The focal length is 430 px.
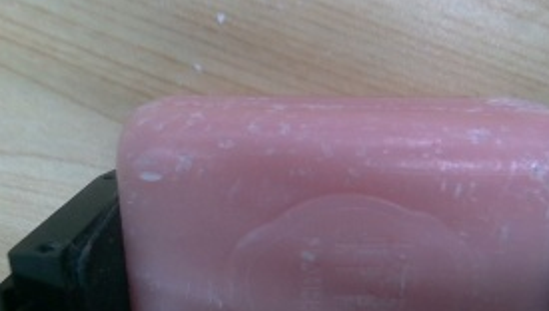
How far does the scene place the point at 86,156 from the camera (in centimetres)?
9.3

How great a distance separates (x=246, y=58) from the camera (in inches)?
3.33

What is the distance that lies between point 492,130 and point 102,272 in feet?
0.207

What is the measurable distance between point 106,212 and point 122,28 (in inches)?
1.39

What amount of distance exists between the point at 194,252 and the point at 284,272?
0.047 ft

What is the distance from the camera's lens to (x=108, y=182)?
89 millimetres

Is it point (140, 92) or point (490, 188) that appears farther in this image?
point (140, 92)

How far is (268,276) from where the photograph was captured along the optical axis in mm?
68

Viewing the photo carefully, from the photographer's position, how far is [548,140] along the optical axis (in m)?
0.061

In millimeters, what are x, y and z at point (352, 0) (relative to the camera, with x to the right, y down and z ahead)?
(14, -28, 80)

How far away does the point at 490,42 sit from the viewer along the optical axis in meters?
0.080

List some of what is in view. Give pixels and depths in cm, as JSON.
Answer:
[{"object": "table", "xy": [288, 20], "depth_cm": 8.2}, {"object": "pink soap bar", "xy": [354, 238], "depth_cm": 6.5}]

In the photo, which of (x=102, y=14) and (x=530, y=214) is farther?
(x=102, y=14)

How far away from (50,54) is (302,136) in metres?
0.056

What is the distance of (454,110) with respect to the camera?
6.4cm

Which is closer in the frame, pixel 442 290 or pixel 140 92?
pixel 442 290

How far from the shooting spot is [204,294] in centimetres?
7.0

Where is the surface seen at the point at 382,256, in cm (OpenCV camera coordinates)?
(1.7, 1.6, 6.6)
